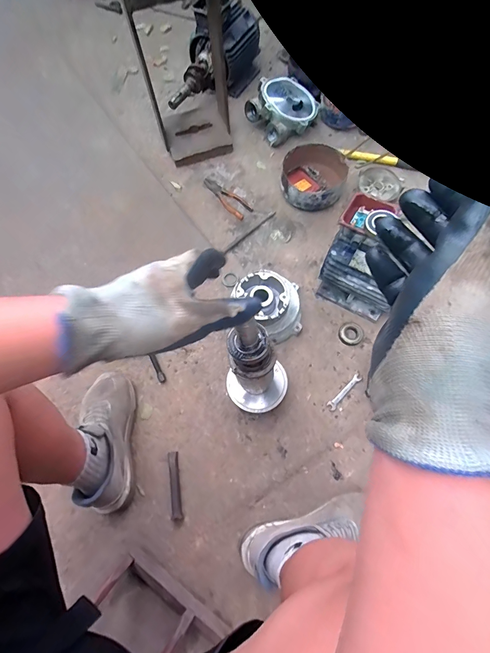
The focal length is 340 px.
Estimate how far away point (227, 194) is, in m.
1.04
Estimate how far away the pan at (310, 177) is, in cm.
102.7
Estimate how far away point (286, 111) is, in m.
1.07
